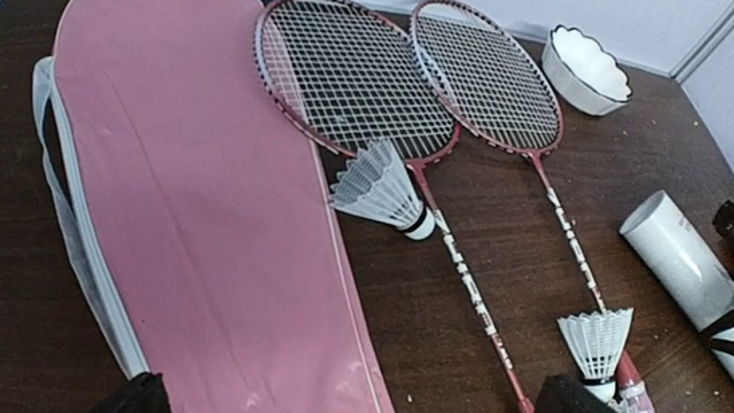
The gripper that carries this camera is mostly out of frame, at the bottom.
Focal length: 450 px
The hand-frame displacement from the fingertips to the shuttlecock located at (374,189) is 1.3 cm to the right, 4.5 cm down and 20.4 cm forward.
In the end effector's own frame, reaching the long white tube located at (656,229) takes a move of 30.8 cm to the right, 12.2 cm down and 26.5 cm forward.
